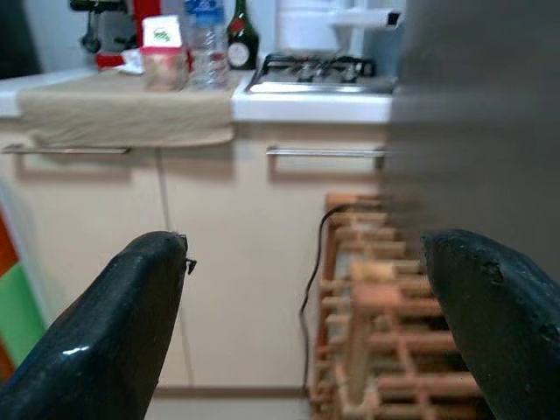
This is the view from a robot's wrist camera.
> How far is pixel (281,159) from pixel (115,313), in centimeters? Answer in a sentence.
The vector from pixel (281,159) to pixel (115,313) has a length of 52.4 cm.
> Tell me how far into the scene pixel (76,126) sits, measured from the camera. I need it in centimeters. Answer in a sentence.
Seen from the camera, pixel (76,126) lies at a depth of 55.0 cm.
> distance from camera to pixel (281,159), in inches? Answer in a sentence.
Pixel (281,159) sits 22.7 in from the camera.
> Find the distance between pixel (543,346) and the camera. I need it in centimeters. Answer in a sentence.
From where the picture was taken, pixel (543,346) is about 6.0 cm away.
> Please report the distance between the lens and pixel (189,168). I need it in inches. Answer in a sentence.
The z-distance from the camera to pixel (189,168) is 23.2 in.
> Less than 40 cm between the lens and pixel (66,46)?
no
